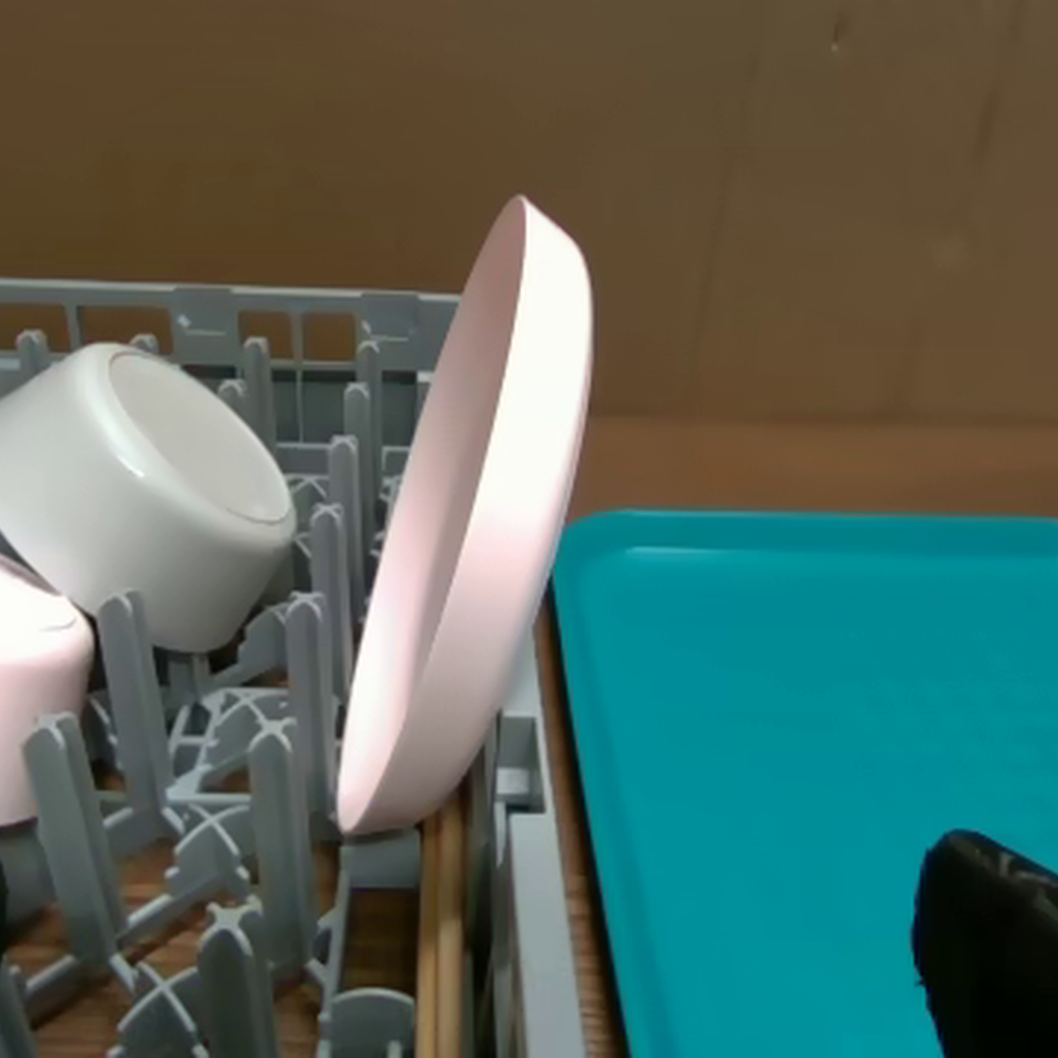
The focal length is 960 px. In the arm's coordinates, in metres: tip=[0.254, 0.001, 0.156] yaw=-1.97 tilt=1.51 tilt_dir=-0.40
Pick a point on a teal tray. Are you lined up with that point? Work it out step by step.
Teal tray: pixel (862, 686)
Where the gripper would land if lowered straight down: below the picture
Error right in the picture ≈ 0.170 m
Error up in the picture ≈ 0.239 m
Picture right, in the arm's axes = (cos(yaw), sin(yaw)) = (cos(-1.97), sin(-1.97)) = (-0.389, -0.921)
Picture up, in the arm's axes = (-sin(yaw), cos(yaw)) = (0.921, -0.389)
Move = error right × picture right + error up × picture up = 0.170 × (-0.389, -0.921) + 0.239 × (0.921, -0.389) = (0.154, -0.250) m
Target = tip + move = (0.254, 0.001) + (0.154, -0.250) = (0.408, -0.249) m
Length of the move = √(0.154² + (-0.250)²) = 0.294 m
Lined up (within 0.02 m)? 0.294 ≥ 0.02, so no
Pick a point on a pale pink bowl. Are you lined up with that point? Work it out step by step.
Pale pink bowl: pixel (477, 518)
Where the gripper would land if lowered straight down: below the picture
Error right in the picture ≈ 0.004 m
Error up in the picture ≈ 0.106 m
Picture right, in the arm's axes = (cos(yaw), sin(yaw)) = (cos(-1.97), sin(-1.97)) = (-0.389, -0.921)
Picture up, in the arm's axes = (-sin(yaw), cos(yaw)) = (0.921, -0.389)
Move = error right × picture right + error up × picture up = 0.004 × (-0.389, -0.921) + 0.106 × (0.921, -0.389) = (0.096, -0.045) m
Target = tip + move = (0.254, 0.001) + (0.096, -0.045) = (0.350, -0.044) m
Length of the move = √(0.096² + (-0.045)²) = 0.106 m
Lined up (within 0.02 m)? 0.106 ≥ 0.02, so no
